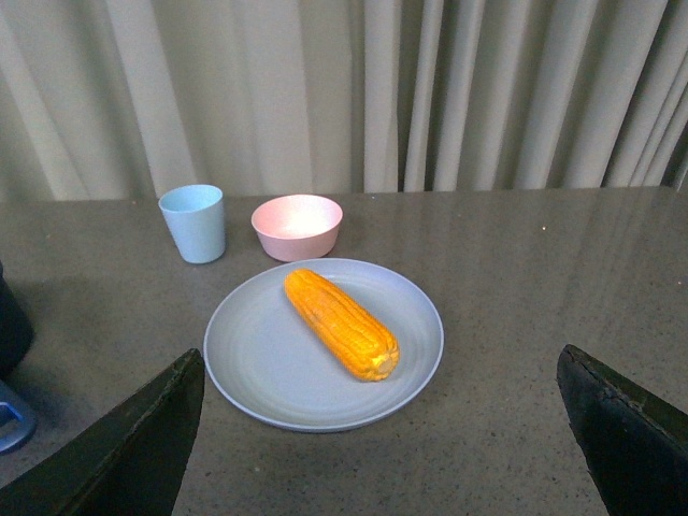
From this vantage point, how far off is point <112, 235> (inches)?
about 24.5 in
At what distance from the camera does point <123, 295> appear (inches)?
about 19.8 in
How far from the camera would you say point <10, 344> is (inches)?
about 16.0 in
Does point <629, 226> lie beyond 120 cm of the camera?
no
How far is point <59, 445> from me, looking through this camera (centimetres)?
about 33.7 cm
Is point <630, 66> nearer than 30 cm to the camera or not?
no
